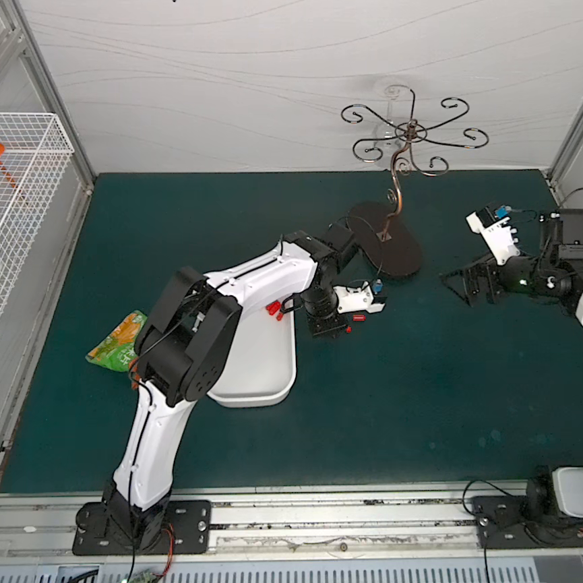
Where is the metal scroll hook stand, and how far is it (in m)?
(379, 229), 1.086 m
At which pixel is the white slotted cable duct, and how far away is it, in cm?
(510, 575), 71.8 cm
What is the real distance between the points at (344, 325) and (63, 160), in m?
0.54
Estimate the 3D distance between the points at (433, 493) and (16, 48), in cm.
107.8
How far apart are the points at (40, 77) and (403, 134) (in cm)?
74.4
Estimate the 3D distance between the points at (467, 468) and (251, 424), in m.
0.37
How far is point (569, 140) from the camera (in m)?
1.17
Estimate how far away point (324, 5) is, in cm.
93.0
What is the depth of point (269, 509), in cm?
77.5
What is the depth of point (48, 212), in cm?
75.0
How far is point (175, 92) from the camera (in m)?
1.07
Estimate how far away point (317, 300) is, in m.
0.81
